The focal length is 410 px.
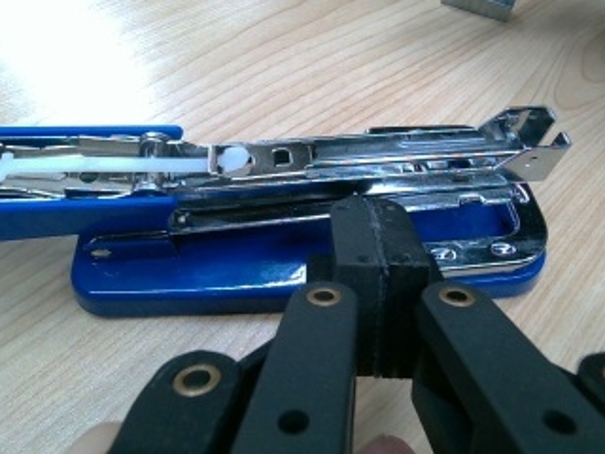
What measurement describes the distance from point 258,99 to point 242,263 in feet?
0.266

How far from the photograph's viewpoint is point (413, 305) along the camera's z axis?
7.4 cm

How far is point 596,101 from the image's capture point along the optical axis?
174 mm

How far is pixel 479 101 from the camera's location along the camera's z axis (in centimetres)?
17.0

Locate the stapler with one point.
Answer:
[301, 256]

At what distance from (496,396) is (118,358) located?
0.091 m

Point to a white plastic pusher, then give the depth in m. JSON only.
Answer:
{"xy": [101, 165], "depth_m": 0.098}

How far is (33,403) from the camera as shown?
0.326ft

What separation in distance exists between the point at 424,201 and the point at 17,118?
0.476 ft

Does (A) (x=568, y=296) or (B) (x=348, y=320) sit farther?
(A) (x=568, y=296)

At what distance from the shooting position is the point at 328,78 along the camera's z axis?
0.173 m

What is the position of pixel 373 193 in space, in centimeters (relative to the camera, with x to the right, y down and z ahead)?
(1.8, -0.8, 10.2)

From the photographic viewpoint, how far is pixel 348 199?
0.094 metres

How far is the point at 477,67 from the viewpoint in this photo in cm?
18.3

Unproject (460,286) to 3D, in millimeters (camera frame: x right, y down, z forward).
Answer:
(28, 11, 72)

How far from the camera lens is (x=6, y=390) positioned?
101mm

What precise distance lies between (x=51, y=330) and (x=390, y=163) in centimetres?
9.8

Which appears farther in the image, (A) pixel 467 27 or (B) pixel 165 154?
(A) pixel 467 27

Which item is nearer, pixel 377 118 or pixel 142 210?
pixel 142 210
